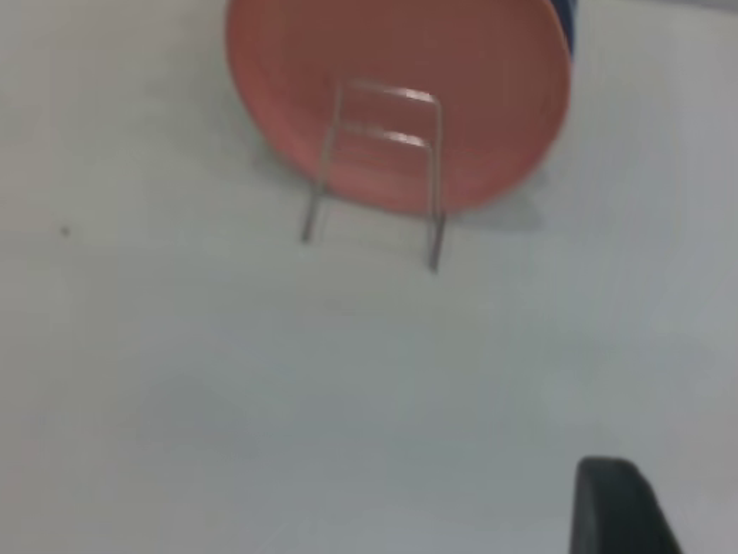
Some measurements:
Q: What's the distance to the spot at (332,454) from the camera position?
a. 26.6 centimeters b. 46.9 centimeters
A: b
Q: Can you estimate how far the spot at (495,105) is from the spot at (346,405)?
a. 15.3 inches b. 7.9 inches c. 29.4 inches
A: b
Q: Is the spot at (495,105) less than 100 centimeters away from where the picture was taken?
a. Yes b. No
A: a
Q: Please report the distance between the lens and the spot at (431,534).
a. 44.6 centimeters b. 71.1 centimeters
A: a
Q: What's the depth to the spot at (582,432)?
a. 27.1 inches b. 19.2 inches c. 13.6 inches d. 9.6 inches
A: b
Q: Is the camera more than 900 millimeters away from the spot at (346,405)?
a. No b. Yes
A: a
